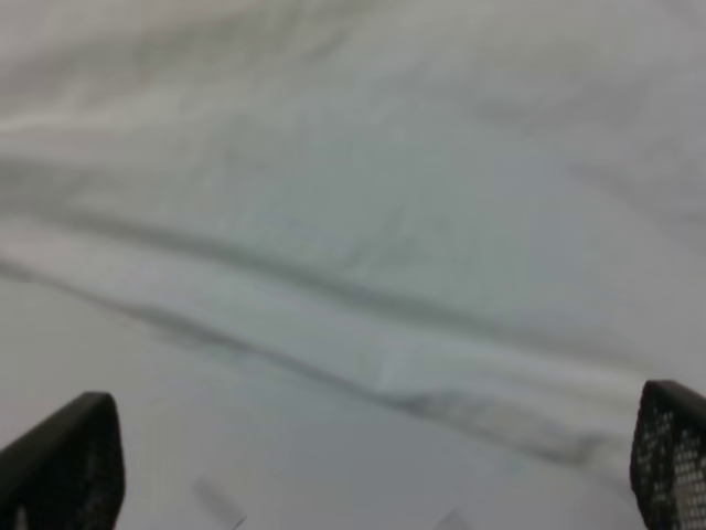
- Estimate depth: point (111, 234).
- about 0.344 m
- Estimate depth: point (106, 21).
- about 0.352 m
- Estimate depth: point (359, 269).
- about 0.306 m
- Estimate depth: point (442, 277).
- about 0.295 m
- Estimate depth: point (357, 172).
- about 0.312 m
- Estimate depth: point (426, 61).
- about 0.309 m
